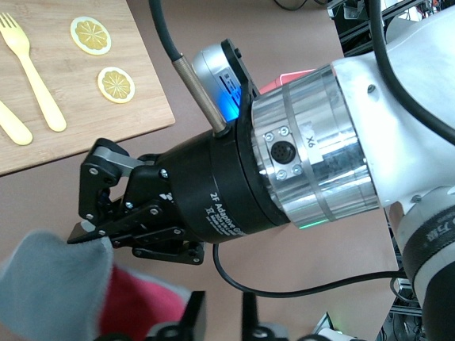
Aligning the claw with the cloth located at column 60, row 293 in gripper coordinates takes 150 mm to the left and 34 mm down.
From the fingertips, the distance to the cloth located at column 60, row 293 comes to 184 mm.
